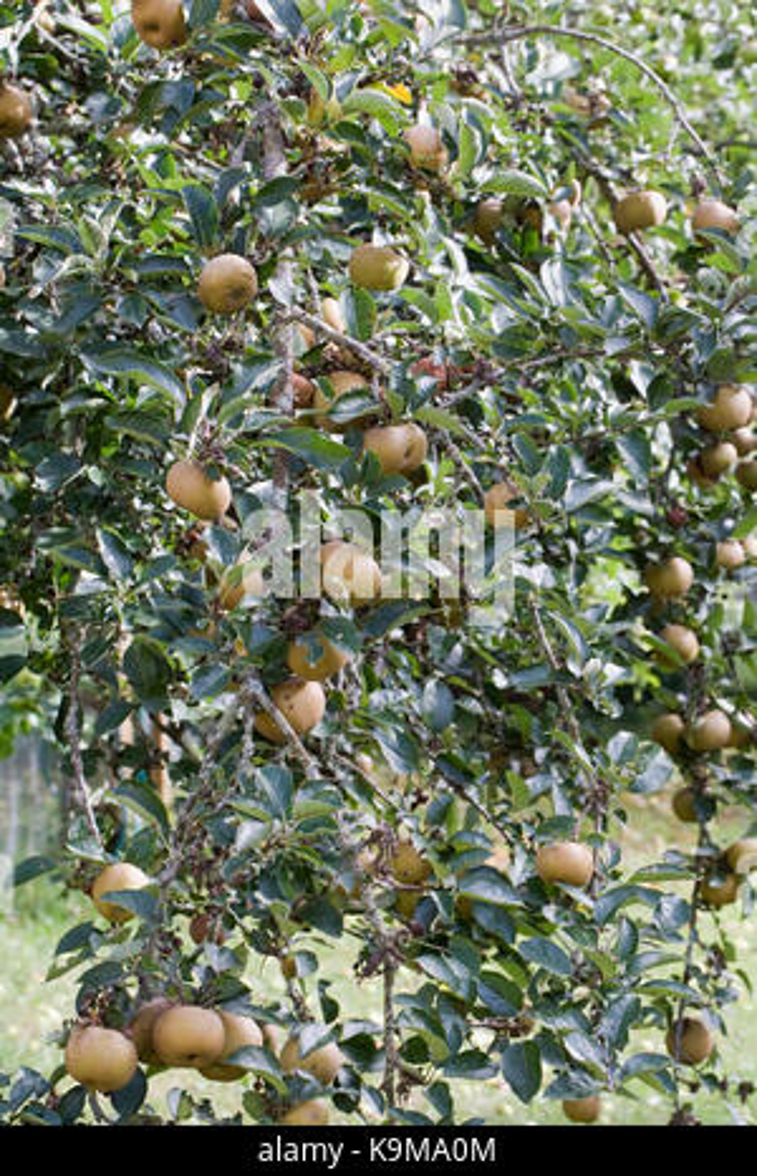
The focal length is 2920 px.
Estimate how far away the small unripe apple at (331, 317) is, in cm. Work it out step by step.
Endpoints: (330, 297), (338, 333)
Real size ≈ 4.2 cm
Apparent size = √((338 − 330)² + (333 − 297)²) = 37 px
Distance = focal length × real size ÷ apparent size = 2920 × 4.2 ÷ 37 = 331.5 cm
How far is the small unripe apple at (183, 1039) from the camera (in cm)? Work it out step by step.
Endpoints: (152, 1036), (224, 1036)
Real size ≈ 7.2 cm
Apparent size = 224 − 152 = 72 px
Distance = focal length × real size ÷ apparent size = 2920 × 7.2 ÷ 72 = 292.0 cm
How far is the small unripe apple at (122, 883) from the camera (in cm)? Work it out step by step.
Endpoints: (133, 864), (102, 916)
Real size ≈ 6.4 cm
Apparent size = √((133 − 102)² + (916 − 864)²) = 61 px
Distance = focal length × real size ÷ apparent size = 2920 × 6.4 ÷ 61 = 306.4 cm
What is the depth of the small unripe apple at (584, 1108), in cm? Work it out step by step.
Endpoints: (562, 1109), (602, 1109)
Real size ≈ 5.2 cm
Apparent size = 602 − 562 = 40 px
Distance = focal length × real size ÷ apparent size = 2920 × 5.2 ÷ 40 = 379.6 cm
